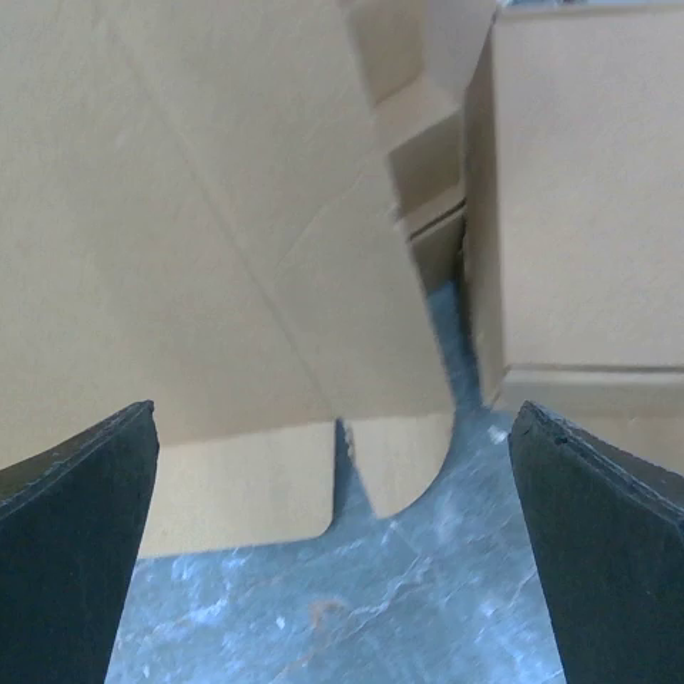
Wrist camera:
| the cardboard at (67, 228) left/right from fingers (mm) | 94 to the left |
| fingers to the cardboard at (67, 228) forward along the tool axis (mm) | 87 |
